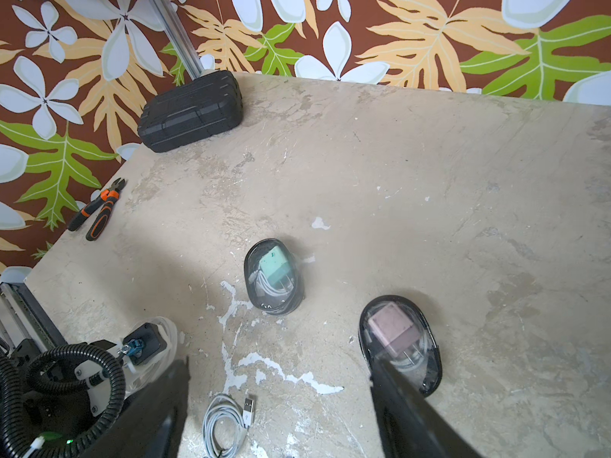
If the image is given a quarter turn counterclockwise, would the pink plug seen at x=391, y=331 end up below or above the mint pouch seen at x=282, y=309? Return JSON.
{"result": "above"}

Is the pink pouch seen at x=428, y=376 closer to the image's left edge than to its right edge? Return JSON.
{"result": "no"}

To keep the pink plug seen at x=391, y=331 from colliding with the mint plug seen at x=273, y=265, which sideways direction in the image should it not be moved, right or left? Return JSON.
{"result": "left"}

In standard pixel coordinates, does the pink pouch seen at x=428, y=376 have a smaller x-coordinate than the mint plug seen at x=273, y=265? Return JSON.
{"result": "no"}

